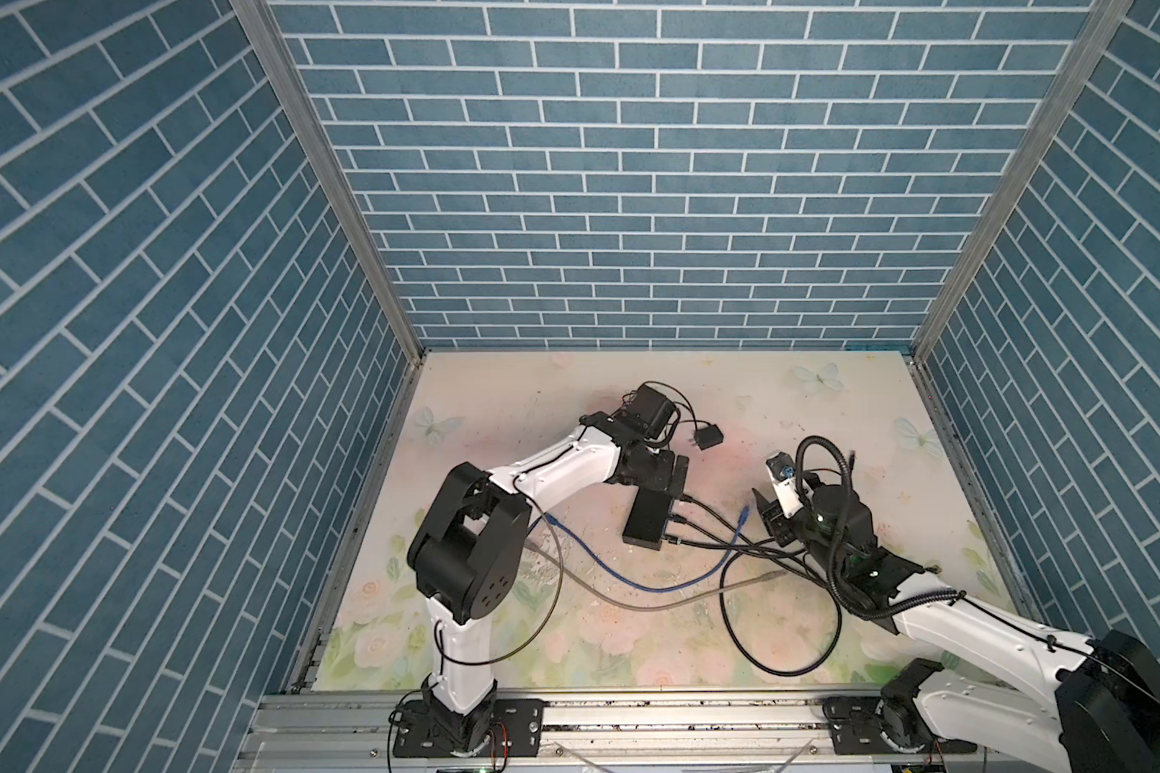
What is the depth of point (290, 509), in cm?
83.8
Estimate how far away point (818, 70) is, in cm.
82.3
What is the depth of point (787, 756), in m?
0.738
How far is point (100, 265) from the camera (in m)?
0.540
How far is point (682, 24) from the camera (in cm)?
77.4
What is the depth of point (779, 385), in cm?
118.8
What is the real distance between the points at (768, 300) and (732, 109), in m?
0.421
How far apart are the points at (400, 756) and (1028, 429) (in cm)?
111.9
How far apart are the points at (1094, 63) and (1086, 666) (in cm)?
85.9
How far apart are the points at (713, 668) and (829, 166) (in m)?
0.863
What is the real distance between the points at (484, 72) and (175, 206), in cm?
45.8
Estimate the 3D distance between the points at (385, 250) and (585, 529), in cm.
69.0
